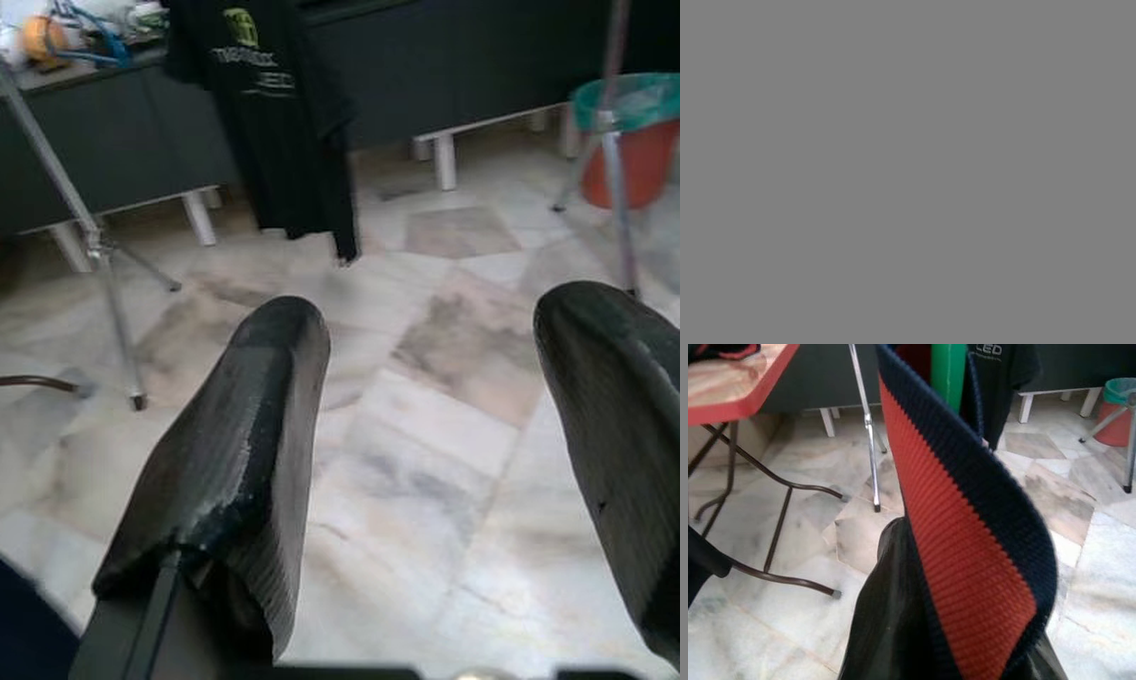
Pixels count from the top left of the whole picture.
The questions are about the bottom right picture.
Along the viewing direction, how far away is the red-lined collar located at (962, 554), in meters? The camera is 0.062 meters from the red-lined collar located at (962, 554).
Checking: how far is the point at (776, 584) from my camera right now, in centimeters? Its depth is about 90.2 centimeters.
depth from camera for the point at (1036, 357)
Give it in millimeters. It's roughly 785 millimeters from the lens.
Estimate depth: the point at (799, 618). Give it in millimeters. Roughly 822 millimeters.
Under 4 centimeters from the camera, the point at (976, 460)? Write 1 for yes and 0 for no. 0
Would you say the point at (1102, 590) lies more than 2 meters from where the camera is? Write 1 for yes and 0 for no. 0
